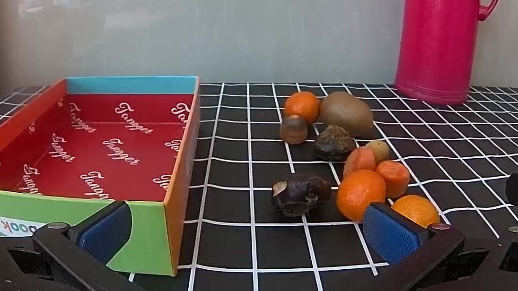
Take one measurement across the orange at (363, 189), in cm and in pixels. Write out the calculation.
Real size ≈ 4.0 cm
Opposite edges: (339, 211), (380, 176)
Apparent size = √((380 - 339)² + (211 - 176)²) = 54 px
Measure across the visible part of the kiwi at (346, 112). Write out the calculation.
Real size ≈ 6.2 cm
Opposite edges: (322, 102), (372, 123)
Apparent size = √((372 - 322)² + (123 - 102)²) = 54 px
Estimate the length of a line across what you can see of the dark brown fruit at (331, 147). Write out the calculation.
Real size ≈ 3.8 cm
Opposite edges: (322, 159), (346, 130)
Apparent size = √((346 - 322)² + (159 - 130)²) = 38 px
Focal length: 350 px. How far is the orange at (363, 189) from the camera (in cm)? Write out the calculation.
Distance = focal length · real size / apparent size = 350 · 4.0 / 54 = 25.9 cm
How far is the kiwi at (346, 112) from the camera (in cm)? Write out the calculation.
Distance = focal length · real size / apparent size = 350 · 6.2 / 54 = 40.2 cm
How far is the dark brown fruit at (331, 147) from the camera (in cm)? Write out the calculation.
Distance = focal length · real size / apparent size = 350 · 3.8 / 38 = 35.0 cm
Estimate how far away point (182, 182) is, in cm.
23.6
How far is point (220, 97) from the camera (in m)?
0.504
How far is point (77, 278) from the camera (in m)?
0.066
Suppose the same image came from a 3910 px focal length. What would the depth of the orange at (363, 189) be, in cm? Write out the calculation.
Distance = focal length · real size / apparent size = 3910 · 4.0 / 54 = 289.6 cm
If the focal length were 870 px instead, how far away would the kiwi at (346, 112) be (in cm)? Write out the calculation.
Distance = focal length · real size / apparent size = 870 · 6.2 / 54 = 99.9 cm
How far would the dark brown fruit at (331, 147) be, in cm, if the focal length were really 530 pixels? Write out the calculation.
Distance = focal length · real size / apparent size = 530 · 3.8 / 38 = 53.0 cm
